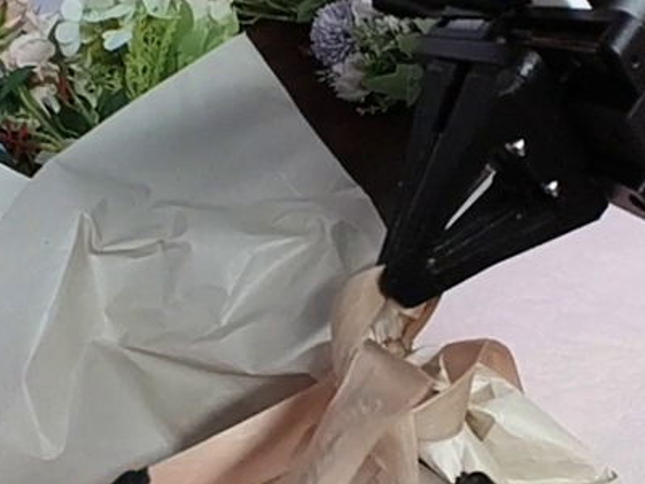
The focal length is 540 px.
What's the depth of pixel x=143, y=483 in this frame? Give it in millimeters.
90 mm
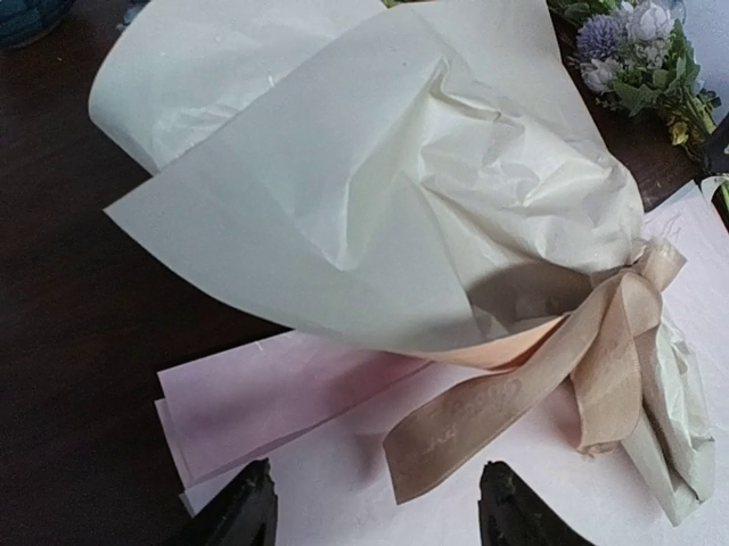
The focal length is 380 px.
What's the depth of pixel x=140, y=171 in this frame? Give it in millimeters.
179 mm
